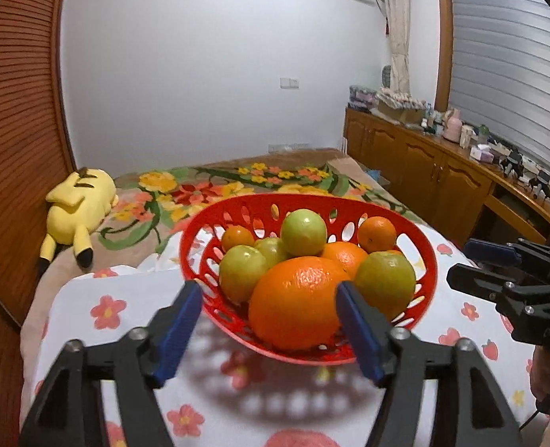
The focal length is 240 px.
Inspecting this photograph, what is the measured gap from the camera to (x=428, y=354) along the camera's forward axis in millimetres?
59

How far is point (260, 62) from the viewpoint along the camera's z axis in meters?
1.652

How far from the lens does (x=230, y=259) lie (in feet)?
0.732

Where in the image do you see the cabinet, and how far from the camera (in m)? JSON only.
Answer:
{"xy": [423, 171], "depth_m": 1.399}

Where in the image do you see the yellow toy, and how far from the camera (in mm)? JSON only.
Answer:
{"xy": [77, 199], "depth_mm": 632}

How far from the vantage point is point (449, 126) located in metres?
1.293

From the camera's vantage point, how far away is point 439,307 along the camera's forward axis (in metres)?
0.271

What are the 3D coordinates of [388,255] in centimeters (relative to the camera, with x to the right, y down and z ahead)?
(9.7, 2.7, 19.2)

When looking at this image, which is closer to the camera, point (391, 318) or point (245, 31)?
point (391, 318)

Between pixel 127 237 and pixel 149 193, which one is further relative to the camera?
pixel 149 193

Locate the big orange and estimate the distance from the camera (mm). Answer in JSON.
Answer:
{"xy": [296, 302], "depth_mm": 170}

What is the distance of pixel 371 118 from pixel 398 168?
1.647ft

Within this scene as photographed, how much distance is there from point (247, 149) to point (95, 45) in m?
1.657

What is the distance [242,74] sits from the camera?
5.490 feet

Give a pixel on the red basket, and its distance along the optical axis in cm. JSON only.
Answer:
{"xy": [427, 274], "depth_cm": 19.9}

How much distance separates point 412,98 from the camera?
1.488 meters

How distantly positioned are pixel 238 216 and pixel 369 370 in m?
0.253

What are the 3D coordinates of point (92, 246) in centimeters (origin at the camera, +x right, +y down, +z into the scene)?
(-60.4, 7.9, 64.3)

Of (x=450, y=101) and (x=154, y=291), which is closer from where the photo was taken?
(x=154, y=291)

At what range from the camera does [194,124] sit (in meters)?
1.801

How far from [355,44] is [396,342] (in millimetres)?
2467
